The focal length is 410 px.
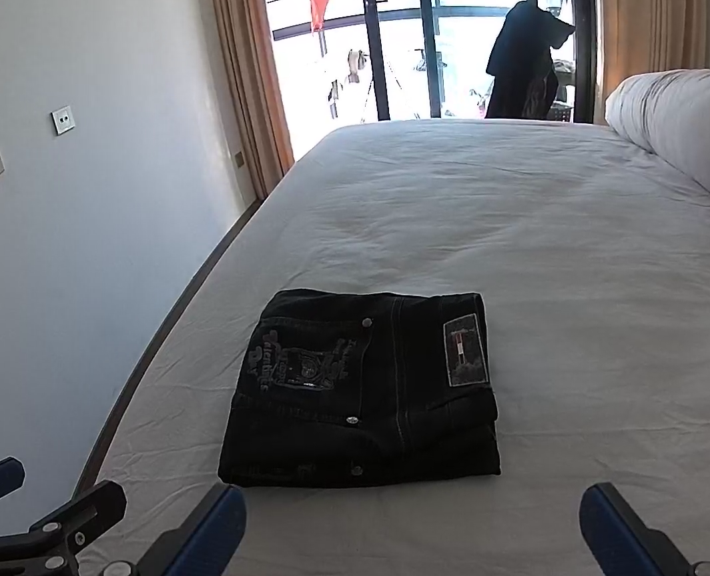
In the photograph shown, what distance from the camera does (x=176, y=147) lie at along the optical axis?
1.554 meters

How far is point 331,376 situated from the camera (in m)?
0.356

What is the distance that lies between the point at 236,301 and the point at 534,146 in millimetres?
954

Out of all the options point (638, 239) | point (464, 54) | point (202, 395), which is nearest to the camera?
point (202, 395)

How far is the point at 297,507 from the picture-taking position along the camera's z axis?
285mm

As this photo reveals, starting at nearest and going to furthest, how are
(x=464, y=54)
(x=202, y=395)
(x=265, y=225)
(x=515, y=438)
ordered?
1. (x=515, y=438)
2. (x=202, y=395)
3. (x=265, y=225)
4. (x=464, y=54)

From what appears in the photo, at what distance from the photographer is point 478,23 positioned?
224.2cm

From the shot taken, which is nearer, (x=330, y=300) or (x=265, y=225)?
(x=330, y=300)

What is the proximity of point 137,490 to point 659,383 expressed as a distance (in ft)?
1.736

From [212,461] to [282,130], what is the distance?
2.101 m

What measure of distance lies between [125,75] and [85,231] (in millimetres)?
572

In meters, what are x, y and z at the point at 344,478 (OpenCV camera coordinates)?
(-0.011, 0.146, 0.293)

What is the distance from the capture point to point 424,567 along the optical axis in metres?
0.230

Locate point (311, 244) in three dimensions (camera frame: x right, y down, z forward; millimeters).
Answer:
(-69, -70, 644)

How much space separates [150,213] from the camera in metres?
1.442

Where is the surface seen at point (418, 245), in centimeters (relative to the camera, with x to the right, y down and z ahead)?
(9.2, -6.5, 60.2)

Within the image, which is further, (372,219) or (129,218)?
(129,218)

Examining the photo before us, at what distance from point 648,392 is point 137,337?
156.7cm

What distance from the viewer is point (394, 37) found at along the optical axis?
2343 mm

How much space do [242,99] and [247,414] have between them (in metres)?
1.946

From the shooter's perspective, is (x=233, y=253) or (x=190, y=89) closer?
(x=233, y=253)

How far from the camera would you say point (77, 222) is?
1080 millimetres

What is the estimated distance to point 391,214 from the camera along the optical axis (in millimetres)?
708
